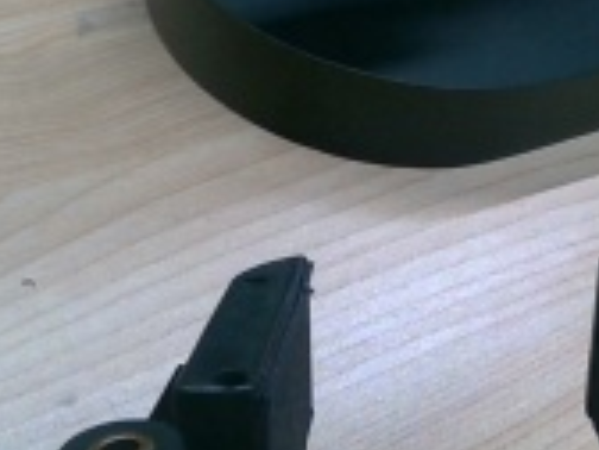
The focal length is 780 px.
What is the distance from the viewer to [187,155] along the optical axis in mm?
206

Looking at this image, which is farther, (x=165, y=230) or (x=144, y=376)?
(x=165, y=230)

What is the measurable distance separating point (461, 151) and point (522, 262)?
35 mm

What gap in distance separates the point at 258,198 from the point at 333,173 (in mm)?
22

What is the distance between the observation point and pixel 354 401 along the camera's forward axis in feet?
0.55

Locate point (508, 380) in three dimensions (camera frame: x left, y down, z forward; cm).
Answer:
(-4.9, 3.6, 17.5)

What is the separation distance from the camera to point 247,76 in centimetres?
20.5

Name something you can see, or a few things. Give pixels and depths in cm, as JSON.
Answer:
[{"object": "tray", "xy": [515, 101], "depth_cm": 19.7}]

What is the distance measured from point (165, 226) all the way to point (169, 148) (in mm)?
25

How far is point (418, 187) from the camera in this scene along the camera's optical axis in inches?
8.22

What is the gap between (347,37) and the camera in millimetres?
239

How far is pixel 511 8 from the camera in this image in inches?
10.17

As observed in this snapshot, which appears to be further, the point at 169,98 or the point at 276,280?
the point at 169,98

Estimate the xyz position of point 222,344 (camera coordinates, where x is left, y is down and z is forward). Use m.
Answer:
(0.008, 0.013, 0.081)

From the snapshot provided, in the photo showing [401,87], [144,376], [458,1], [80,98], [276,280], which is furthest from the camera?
[458,1]

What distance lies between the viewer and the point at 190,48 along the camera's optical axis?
0.21 metres

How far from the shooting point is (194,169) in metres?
0.20

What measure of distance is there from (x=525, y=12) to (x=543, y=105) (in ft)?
0.23
